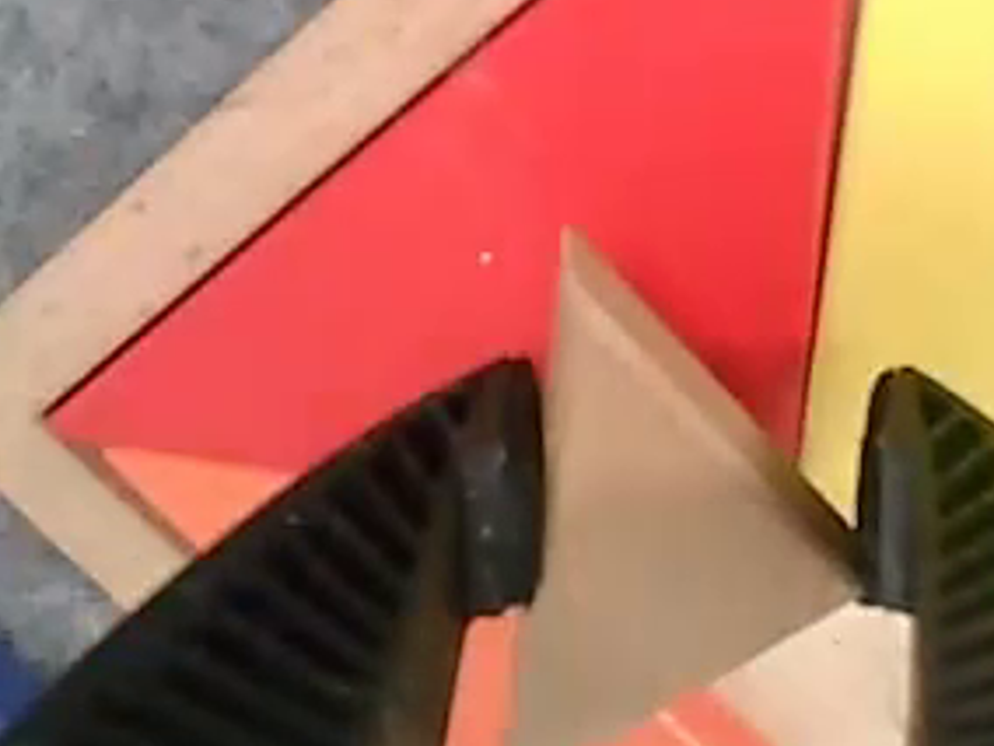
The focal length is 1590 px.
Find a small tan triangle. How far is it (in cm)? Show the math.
Pixel: (694, 551)
Opposite edges: (551, 512), (846, 544)
Span in the image = sqrt((846 - 551)**2 + (544 - 512)**2) = 297 px
Physical span ~ 2.2 cm
Distance = focal length * physical span / span in the image = 1590 * 2.2 / 297 = 11.8 cm
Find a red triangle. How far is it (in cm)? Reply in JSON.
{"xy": [649, 113], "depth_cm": 13.0}
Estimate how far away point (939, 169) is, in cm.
13.1
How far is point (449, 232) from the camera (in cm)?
13.6
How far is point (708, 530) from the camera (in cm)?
11.9
